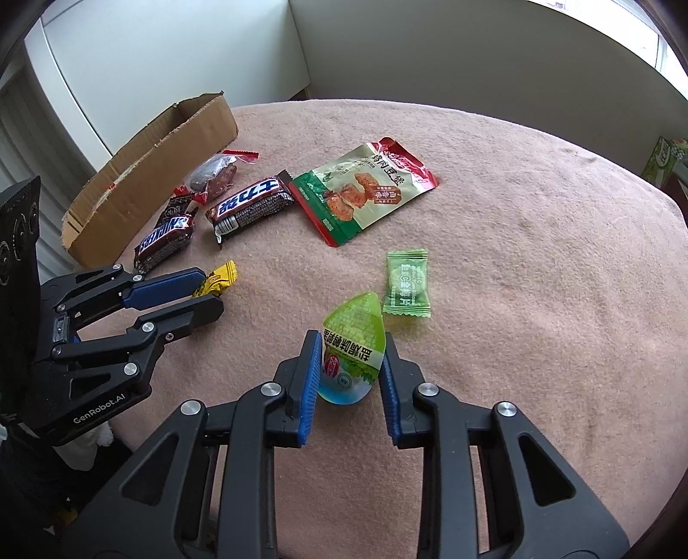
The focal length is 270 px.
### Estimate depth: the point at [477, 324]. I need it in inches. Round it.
5 inches

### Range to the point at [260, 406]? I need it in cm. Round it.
7 centimetres

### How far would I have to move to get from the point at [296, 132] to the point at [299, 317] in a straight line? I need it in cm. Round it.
21 centimetres

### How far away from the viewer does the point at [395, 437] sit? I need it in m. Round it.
0.07 metres

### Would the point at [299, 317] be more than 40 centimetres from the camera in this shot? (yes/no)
no

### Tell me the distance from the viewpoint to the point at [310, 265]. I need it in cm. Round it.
17 centimetres

